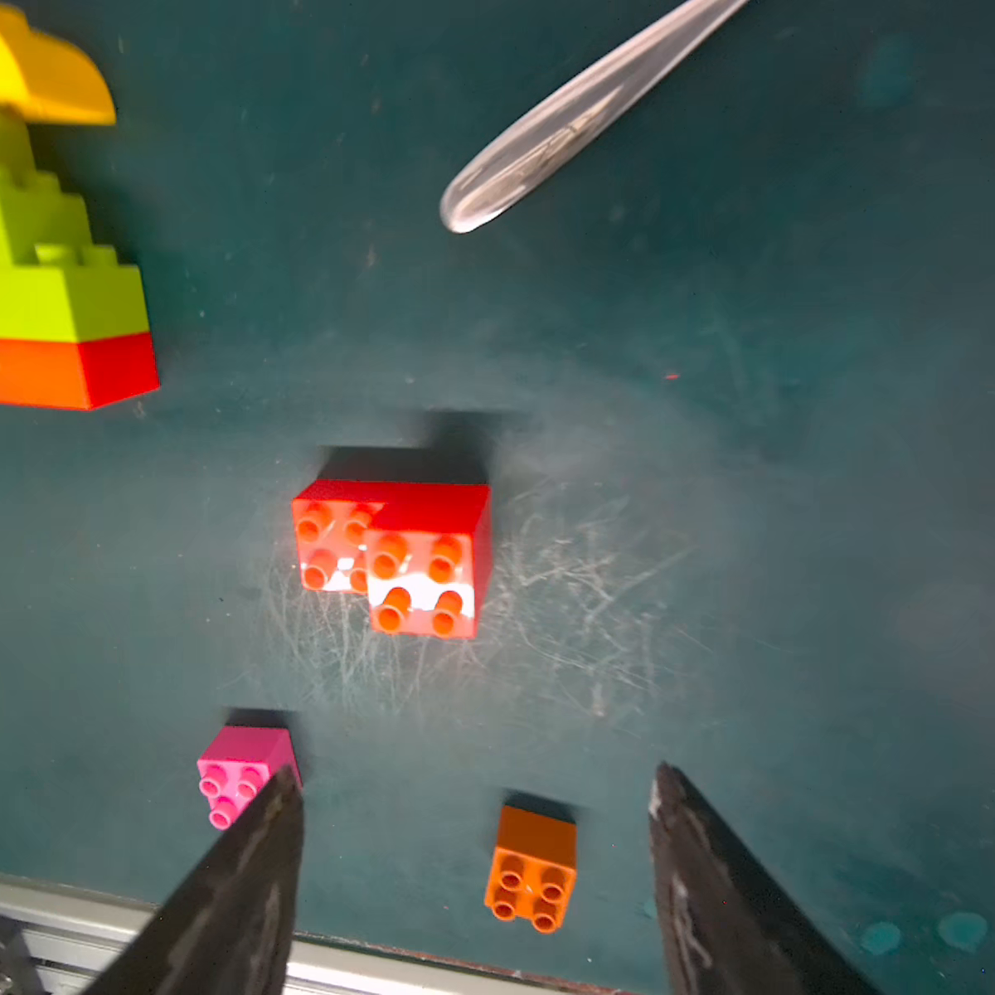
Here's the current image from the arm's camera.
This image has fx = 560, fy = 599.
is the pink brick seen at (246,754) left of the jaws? Yes
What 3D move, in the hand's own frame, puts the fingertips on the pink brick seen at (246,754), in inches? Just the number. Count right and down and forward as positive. [-3.5, 4.1, 3.7]
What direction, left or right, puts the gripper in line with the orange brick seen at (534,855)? right
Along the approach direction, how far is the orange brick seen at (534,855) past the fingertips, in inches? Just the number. 2.8
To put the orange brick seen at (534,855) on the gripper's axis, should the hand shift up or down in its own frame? down
